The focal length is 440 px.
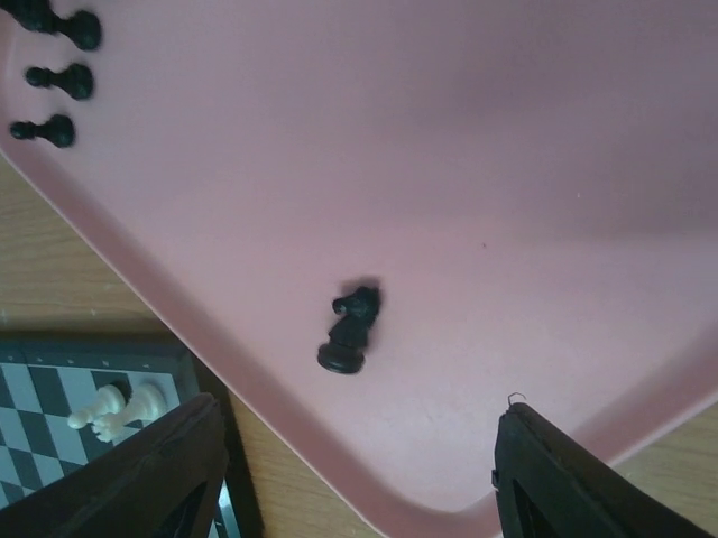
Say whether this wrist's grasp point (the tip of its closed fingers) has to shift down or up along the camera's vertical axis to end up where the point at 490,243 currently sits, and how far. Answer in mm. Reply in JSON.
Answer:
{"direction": "up", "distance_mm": 41}

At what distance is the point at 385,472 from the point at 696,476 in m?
0.105

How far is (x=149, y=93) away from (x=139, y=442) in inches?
6.35

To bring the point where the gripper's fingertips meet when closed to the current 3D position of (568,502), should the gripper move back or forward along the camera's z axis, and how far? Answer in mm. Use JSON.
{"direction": "back", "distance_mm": 34}

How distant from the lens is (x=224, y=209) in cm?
18.0

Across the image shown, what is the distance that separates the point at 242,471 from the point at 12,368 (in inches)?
6.72

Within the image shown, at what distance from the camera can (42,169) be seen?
0.715 feet

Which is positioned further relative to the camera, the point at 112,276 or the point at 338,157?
the point at 112,276

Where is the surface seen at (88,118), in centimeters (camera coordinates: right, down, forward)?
(-12.6, -7.0, 20.1)

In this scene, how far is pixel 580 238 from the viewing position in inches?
4.90

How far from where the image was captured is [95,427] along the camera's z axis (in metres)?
0.192

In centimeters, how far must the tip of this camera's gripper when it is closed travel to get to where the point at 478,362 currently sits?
6.6

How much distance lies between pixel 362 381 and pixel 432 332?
38mm

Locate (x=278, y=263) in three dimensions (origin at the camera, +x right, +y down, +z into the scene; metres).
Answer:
(-0.032, -0.002, 0.175)

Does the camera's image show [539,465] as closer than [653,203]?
Yes

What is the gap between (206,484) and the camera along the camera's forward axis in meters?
0.084

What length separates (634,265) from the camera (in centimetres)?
12.0

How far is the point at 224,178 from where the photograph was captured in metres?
0.175

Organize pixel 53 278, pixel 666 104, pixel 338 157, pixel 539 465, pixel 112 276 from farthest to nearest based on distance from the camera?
pixel 53 278 → pixel 112 276 → pixel 338 157 → pixel 666 104 → pixel 539 465

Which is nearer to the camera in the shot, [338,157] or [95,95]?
[338,157]

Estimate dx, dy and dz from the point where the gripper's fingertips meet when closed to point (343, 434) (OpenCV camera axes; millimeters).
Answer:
(-8, 36, 88)

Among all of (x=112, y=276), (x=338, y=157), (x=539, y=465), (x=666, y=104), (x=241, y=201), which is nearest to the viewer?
(x=539, y=465)

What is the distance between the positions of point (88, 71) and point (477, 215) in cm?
18.0

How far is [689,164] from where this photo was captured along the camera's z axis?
0.109 m

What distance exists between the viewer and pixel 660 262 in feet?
0.385

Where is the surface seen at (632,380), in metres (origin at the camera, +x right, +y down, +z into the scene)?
(0.080, 0.033, 0.128)

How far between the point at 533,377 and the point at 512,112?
0.082 metres
